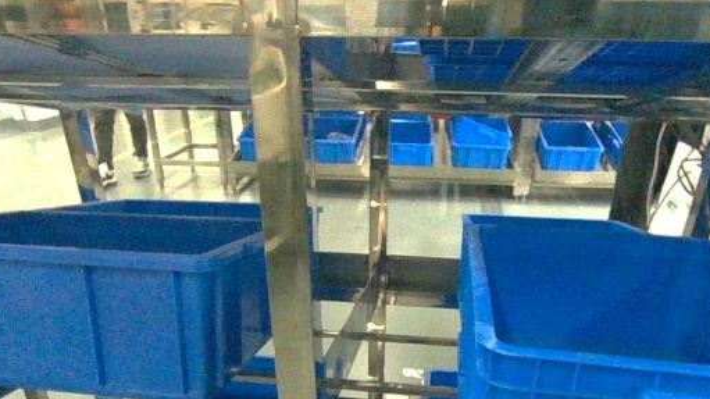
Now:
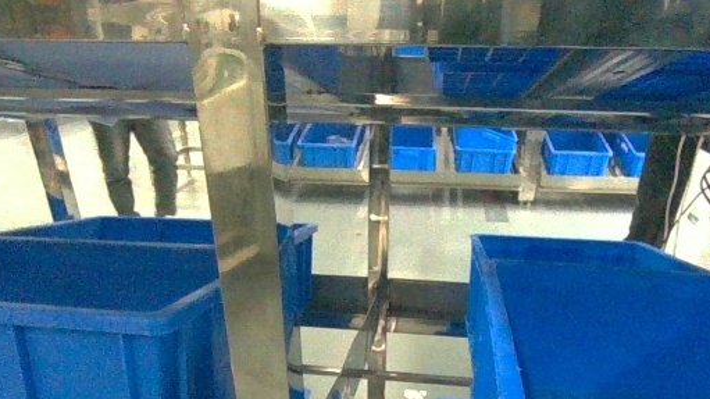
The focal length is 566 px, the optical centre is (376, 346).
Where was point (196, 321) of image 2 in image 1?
[229, 267]
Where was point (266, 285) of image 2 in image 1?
[296, 217]
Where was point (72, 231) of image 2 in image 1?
[107, 208]
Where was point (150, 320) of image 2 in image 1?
[196, 260]
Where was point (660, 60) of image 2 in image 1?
[591, 49]
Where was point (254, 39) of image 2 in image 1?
[293, 33]
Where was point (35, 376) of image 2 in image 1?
[99, 310]
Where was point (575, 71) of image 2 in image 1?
[534, 59]
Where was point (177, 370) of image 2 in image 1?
[214, 306]
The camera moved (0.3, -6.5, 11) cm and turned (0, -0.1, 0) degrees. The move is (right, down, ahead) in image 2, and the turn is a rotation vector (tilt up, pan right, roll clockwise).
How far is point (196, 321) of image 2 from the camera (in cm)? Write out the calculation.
Match in image 1: (229, 267)
Lens distortion: small
Without the rotation = (229, 267) rotated by (0, 0.1, 0) degrees = (230, 267)
Parallax in y = 267 - 321 = -54 px
Pixels from centre = 267 - 346 = -79 px
Depth = (focal length * move down - pixels from centre * move ahead) / parallax = (566 * (-6.5) - (-79) * 11) / (-54) = (-3679 - (-869)) / (-54) = -2810 / (-54) = 52.0 cm
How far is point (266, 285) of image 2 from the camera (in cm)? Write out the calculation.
Match in image 1: (296, 217)
Lens distortion: small
Without the rotation = (296, 217) rotated by (0, 0.1, 0) degrees = (297, 217)
Parallax in y = 217 - 285 = -68 px
Pixels from centre = 217 - 346 = -129 px
Depth = (focal length * move down - pixels from centre * move ahead) / parallax = (566 * (-6.5) - (-129) * 11) / (-68) = (-3679 - (-1419)) / (-68) = -2260 / (-68) = 33.2 cm
